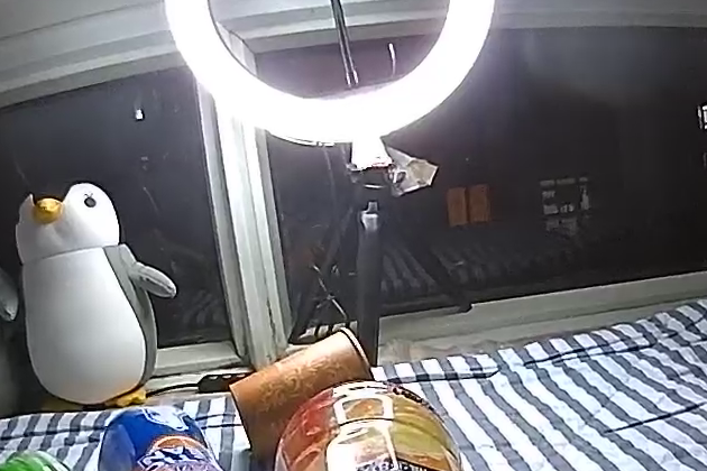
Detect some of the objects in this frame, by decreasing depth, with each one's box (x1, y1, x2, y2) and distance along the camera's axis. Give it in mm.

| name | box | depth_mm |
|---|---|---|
| penguin plush toy | [16, 183, 176, 406] | 586 |
| brown cup | [229, 327, 373, 464] | 422 |

